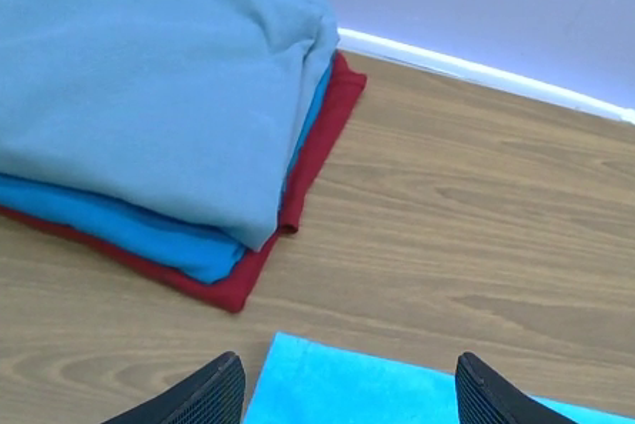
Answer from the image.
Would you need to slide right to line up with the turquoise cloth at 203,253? no
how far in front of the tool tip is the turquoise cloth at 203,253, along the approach 134 millimeters
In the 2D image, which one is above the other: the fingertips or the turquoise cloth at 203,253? the turquoise cloth at 203,253
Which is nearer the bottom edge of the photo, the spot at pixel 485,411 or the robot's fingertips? the spot at pixel 485,411
